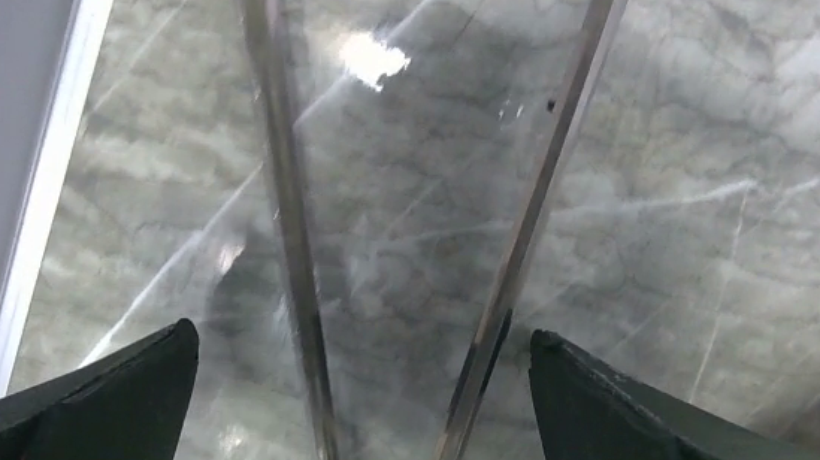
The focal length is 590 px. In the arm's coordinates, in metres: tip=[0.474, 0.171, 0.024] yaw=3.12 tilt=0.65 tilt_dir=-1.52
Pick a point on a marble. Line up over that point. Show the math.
Marble: at (701, 260)
Going straight down, the gripper lands at: (364, 329)
Offset right in the image ≈ 0.085 m
Offset up in the image ≈ 0.022 m
Image right, in the arm's axes = (cos(yaw), sin(yaw)) = (cos(3.12), sin(3.12)) = (-1.000, 0.022)
Image up, in the arm's axes = (-sin(yaw), cos(yaw)) = (-0.022, -1.000)
Move = offset right × image right + offset up × image up = 0.085 × (-1.000, 0.022) + 0.022 × (-0.022, -1.000) = (-0.085, -0.020) m
New position = tip + move = (0.474, 0.171) + (-0.085, -0.020) = (0.389, 0.151) m
Length of the move = √((-0.085)² + (-0.020)²) = 0.087 m
Already lined up (within 0.02 m)? 0.087 ≥ 0.02, so no
